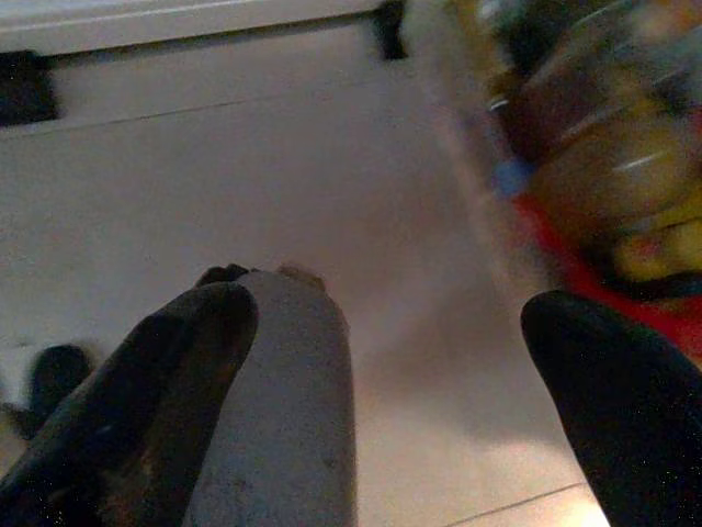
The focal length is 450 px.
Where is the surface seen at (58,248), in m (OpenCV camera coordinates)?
(-0.338, -0.011, 0.513)

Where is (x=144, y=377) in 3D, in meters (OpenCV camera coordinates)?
(-0.029, 0.017, 0.062)

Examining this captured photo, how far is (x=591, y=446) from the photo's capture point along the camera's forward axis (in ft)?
0.250

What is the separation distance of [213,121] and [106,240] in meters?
0.189

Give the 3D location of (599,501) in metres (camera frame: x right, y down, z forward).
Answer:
(0.041, 0.040, 0.073)

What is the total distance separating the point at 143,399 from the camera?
6.0cm

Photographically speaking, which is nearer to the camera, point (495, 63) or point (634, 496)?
point (634, 496)

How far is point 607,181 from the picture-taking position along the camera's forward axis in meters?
0.293

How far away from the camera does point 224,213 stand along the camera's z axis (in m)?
0.540

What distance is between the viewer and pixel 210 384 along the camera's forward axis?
0.077 m

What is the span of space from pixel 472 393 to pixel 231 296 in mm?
503

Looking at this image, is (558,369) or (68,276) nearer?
(558,369)

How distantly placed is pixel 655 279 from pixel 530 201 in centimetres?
10.4

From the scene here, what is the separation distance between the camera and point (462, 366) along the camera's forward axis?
54.1 centimetres

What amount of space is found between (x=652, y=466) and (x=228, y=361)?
7.1 centimetres

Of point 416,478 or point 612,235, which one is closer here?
point 612,235

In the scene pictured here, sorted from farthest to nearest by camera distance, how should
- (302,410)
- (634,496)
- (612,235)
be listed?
(612,235), (302,410), (634,496)

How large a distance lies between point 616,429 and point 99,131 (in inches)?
23.31

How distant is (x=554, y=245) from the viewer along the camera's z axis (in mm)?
352

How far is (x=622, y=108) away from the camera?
26.6 centimetres

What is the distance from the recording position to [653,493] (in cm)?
6.3

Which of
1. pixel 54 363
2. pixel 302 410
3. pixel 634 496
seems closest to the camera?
pixel 634 496

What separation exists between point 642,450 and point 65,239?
1.926 feet
